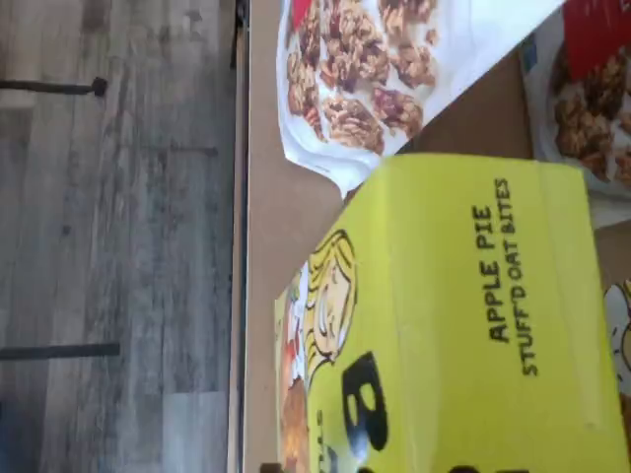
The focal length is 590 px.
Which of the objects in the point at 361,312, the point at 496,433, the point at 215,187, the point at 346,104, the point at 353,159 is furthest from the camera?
the point at 215,187

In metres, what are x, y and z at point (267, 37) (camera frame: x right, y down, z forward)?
(-0.029, -0.108, 0.309)

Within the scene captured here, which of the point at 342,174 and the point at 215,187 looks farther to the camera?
the point at 215,187

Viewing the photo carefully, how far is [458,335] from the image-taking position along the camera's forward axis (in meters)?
0.12

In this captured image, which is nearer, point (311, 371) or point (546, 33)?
point (311, 371)

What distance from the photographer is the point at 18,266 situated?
0.96 metres

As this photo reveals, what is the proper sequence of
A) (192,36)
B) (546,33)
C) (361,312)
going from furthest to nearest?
(192,36)
(546,33)
(361,312)

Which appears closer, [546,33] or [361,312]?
[361,312]

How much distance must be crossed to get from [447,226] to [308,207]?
0.17 m

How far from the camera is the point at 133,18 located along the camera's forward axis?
1129 mm

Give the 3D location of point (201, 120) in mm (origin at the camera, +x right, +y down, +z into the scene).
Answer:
(-223, -230, 1084)

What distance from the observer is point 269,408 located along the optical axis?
0.25 m

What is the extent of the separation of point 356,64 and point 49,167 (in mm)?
935

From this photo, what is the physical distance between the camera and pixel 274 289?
270mm

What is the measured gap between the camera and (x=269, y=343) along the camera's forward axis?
26.2cm

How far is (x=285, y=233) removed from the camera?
279 mm

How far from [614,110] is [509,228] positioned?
16.8 cm

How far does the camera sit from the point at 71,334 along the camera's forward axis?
3.073ft

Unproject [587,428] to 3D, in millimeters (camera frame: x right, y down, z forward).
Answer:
(50, 34, 114)

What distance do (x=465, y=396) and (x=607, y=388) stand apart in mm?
30

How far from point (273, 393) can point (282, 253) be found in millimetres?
63

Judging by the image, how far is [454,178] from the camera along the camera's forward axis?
12.6 centimetres

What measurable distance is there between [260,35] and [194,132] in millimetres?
796
